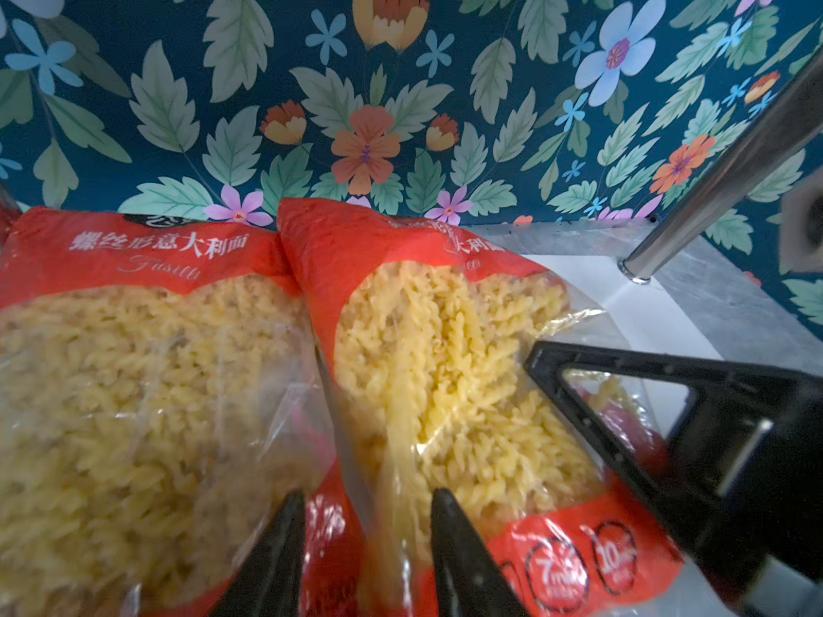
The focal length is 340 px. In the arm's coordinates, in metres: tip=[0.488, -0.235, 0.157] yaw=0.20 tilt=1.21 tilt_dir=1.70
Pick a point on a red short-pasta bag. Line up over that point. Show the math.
Red short-pasta bag: pixel (429, 309)
Spot straight below the gripper: (361, 520)
Gap right in the image ≈ 0.024 m
Gap up in the image ≈ 0.070 m
Image right, in the arm's axes = (cos(yaw), sin(yaw)) = (cos(0.20), sin(0.20)) = (0.980, 0.199)
Image up, in the arm's axes = (-sin(yaw), cos(yaw)) = (-0.199, 0.980)
Move = gap right * image right + gap up * image up = 0.024 * (0.980, 0.199) + 0.070 * (-0.199, 0.980) = (0.010, 0.073) m
Goal = tip + move = (0.488, -0.235) + (0.010, 0.073) = (0.498, -0.162) m
Length of the move = sqrt(0.010^2 + 0.073^2) = 0.074 m
Lined up before moving (within 0.02 m)? 0.074 >= 0.02, so no
